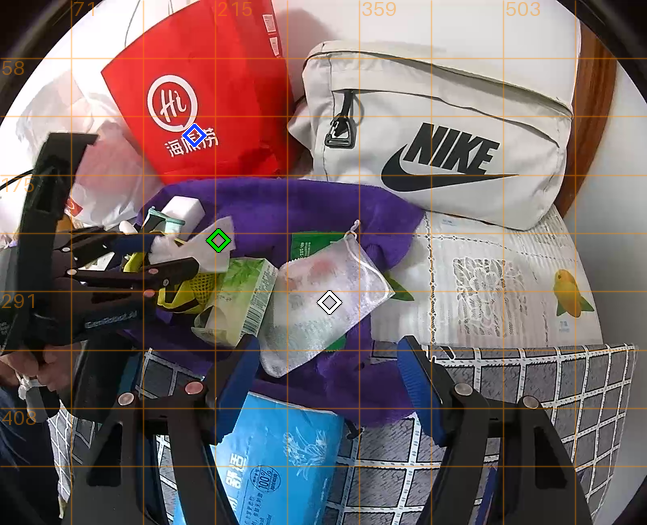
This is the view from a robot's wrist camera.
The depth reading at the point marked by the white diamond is 18.9 centimeters.
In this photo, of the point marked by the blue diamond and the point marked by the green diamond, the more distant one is the point marked by the blue diamond.
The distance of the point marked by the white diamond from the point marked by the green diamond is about 10.9 centimeters.
